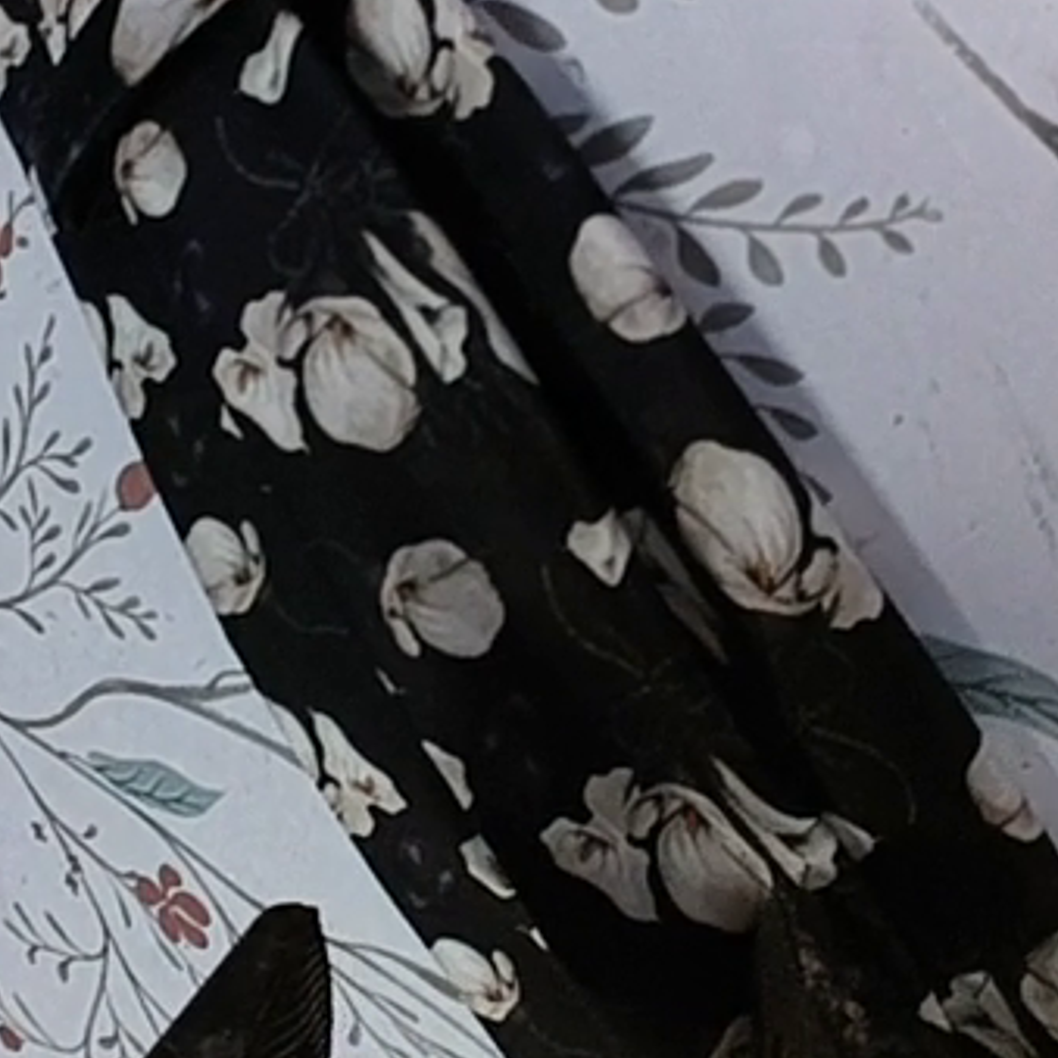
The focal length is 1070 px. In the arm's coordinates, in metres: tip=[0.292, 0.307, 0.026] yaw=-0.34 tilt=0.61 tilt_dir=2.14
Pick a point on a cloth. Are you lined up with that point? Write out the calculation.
Cloth: pixel (600, 691)
Where the gripper would land if lowered vertically: (571, 909)
Gap right in the image ≈ 0.003 m
Gap up in the image ≈ 0.025 m
Image right, in the arm's axes = (cos(yaw), sin(yaw)) = (cos(-0.34), sin(-0.34)) = (0.943, -0.333)
Image up, in the arm's axes = (-sin(yaw), cos(yaw)) = (0.333, 0.943)
Move = gap right * image right + gap up * image up = 0.003 * (0.943, -0.333) + 0.025 * (0.333, 0.943) = (0.011, 0.023) m
Target = tip + move = (0.292, 0.307) + (0.011, 0.023) = (0.303, 0.330) m
Length of the move = sqrt(0.011^2 + 0.023^2) = 0.025 m
Lined up (within 0.02 m)? 0.025 >= 0.02, so no
